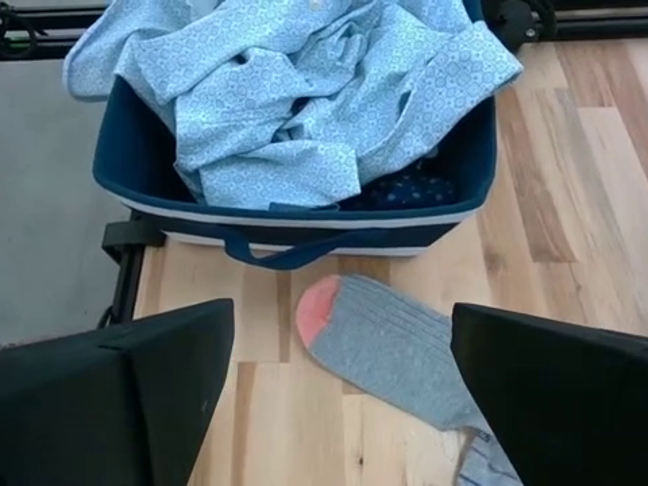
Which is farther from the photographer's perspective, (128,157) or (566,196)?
(566,196)

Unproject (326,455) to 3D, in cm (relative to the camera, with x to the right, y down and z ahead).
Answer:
(0.1, 16.5, 33.8)

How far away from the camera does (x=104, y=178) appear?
0.301 m

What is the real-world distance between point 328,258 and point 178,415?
13.29 inches

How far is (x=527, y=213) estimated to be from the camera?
17.13 inches

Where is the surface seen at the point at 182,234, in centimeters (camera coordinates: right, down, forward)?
(-12.6, -0.8, 38.2)

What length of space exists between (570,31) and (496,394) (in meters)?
0.590

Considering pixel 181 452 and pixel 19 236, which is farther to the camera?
pixel 19 236

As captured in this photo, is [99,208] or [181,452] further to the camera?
[99,208]

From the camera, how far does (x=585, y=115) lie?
1.612 feet

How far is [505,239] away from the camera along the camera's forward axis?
0.422m

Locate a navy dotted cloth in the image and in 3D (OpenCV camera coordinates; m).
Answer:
(411, 189), at (0.065, -0.040, 0.330)

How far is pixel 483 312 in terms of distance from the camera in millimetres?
97

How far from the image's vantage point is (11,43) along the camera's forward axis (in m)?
0.525

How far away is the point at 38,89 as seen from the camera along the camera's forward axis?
165.2 centimetres

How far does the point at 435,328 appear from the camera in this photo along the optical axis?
0.379 metres

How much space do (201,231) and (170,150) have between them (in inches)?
4.23

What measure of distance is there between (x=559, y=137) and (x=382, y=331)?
29.4 centimetres
